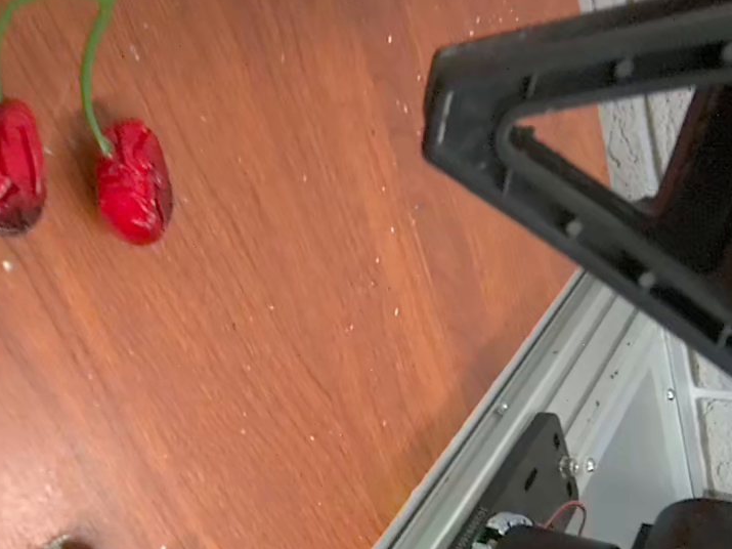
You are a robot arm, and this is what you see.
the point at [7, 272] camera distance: 184 millimetres
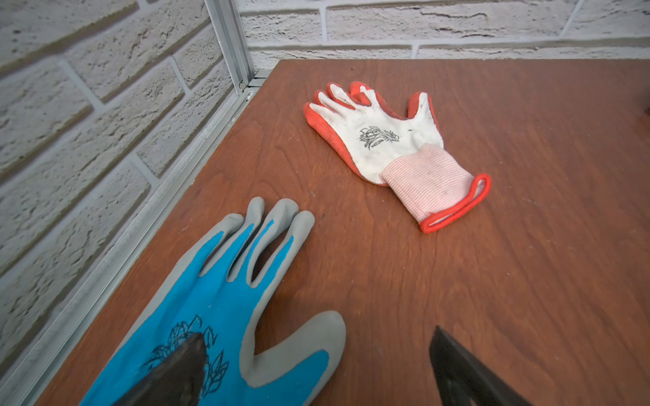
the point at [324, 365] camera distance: 123 millimetres
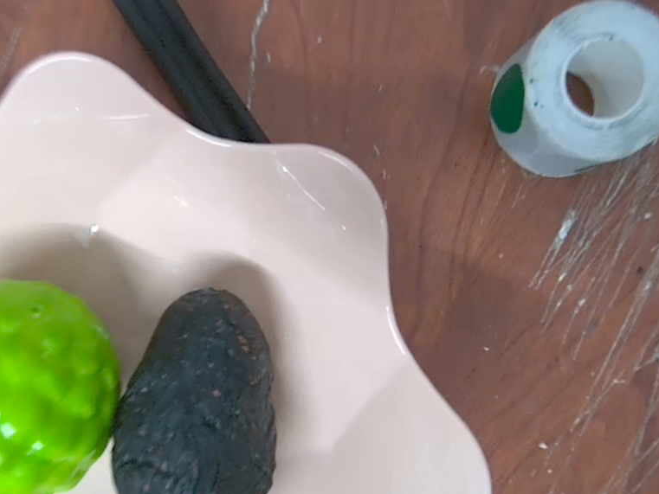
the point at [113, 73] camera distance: 181 millimetres
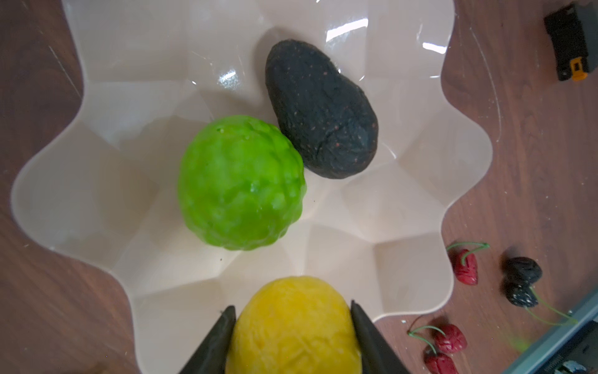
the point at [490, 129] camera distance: 238 millimetres
